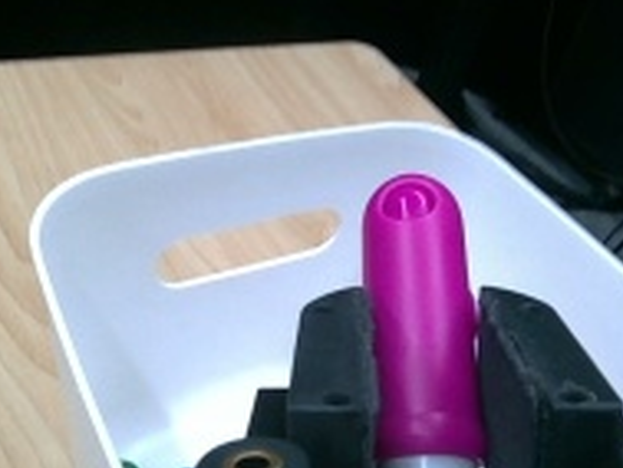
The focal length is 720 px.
(1) the surface at (133, 321) further than 680 millimetres from cam
Solution: No
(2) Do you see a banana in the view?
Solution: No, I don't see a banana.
(3) Out of the marker located at (423, 298) and the surface at (545, 11), which one is the farther away?
Solution: The surface at (545, 11)
(4) Determine the distance from the surface at (575, 67) to the surface at (558, 229). (in millimeters)
Solution: 1387 millimetres
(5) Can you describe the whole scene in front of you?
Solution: My dark gripper jaws are on either side of a glossy magenta object with a rounded end. Behind it is a white plastic bin with a slot-shaped handle hole, on a light wood-grain surface. The background beyond the surface is mostly dark.
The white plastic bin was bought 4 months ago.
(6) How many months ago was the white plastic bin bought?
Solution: 4 months ago
